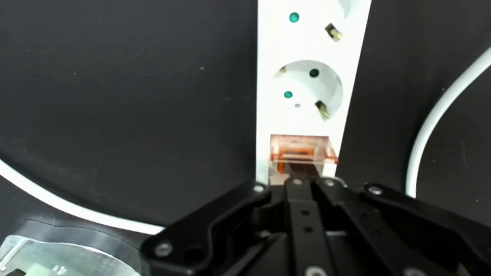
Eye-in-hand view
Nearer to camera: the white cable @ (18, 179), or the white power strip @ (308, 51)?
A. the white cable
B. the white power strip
B.
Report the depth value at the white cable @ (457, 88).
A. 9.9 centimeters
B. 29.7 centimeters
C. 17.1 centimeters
C.
